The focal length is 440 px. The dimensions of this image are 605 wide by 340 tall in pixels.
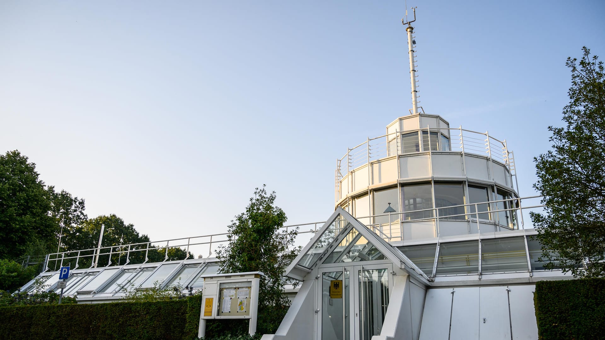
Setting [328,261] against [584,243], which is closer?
[584,243]

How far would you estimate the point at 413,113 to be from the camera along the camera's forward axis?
23.9 m

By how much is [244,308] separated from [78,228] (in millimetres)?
54873

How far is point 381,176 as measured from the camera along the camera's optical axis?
20328mm

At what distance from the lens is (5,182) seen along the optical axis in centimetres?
3244

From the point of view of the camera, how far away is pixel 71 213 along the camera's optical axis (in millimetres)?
59375

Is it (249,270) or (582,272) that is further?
(249,270)

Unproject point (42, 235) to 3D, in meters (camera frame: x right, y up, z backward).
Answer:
(-19.95, -5.00, -34.03)

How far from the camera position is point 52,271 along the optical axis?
2803 centimetres

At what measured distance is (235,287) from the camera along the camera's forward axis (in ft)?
37.3

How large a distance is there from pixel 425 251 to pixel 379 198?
5974 millimetres

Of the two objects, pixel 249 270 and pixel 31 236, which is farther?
pixel 31 236

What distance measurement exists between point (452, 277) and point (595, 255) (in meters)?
4.20

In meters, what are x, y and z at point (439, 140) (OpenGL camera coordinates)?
(6.50, 1.42, -21.03)

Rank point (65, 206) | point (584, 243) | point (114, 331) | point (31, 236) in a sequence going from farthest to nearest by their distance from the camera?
point (65, 206) → point (31, 236) → point (114, 331) → point (584, 243)

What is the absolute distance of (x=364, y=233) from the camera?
1167 cm

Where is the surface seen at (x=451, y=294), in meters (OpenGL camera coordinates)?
(3.97, -3.30, -11.80)

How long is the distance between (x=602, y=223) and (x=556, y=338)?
242cm

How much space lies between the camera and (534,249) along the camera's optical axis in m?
12.7

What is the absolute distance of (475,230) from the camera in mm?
18109

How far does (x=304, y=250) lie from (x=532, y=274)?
5.92 m

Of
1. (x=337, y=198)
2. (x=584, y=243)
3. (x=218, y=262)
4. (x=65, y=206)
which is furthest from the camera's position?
(x=65, y=206)

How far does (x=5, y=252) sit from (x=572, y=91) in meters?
34.6
